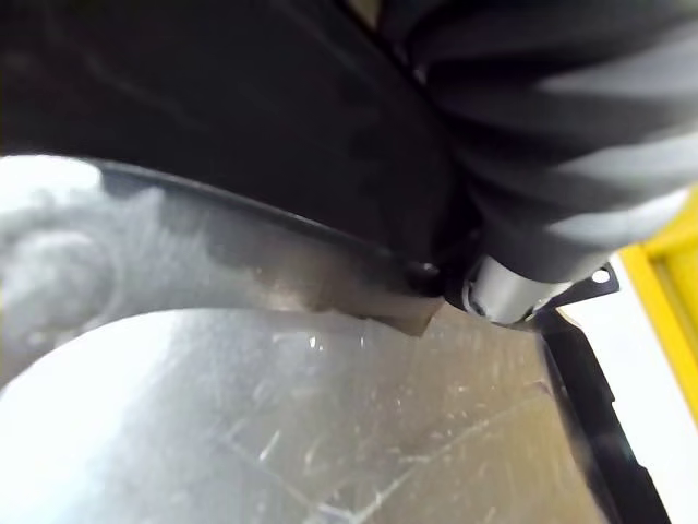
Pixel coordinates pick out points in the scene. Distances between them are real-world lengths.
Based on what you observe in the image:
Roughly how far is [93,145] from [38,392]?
0.05 metres

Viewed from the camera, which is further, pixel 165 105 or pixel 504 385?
pixel 504 385

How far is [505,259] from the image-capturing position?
8.5 cm

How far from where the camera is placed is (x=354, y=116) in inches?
3.50

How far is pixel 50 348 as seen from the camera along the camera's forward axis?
6.5cm

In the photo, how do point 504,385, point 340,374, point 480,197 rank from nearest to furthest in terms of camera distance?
point 480,197 < point 340,374 < point 504,385

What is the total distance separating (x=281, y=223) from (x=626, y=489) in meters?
0.21

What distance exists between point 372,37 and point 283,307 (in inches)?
2.62

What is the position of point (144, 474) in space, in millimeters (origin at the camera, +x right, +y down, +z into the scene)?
(-42, 38, 68)

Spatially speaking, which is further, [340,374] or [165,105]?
[340,374]

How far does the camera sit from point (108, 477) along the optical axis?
0.06m

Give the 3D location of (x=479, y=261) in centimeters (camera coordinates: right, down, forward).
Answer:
(3.5, -0.6, 9.8)

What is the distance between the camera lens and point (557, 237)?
70 mm

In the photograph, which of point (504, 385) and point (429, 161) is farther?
point (504, 385)

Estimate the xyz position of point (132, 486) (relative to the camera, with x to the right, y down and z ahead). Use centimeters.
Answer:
(-4.3, 4.0, 6.6)

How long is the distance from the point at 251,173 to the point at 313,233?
0.079ft

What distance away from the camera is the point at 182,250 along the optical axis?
0.08 meters

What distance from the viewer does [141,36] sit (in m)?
0.06

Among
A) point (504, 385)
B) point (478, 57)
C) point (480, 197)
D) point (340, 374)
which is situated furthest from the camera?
point (504, 385)

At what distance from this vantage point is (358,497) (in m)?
0.10

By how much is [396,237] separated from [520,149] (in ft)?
0.17

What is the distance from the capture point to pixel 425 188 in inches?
4.23
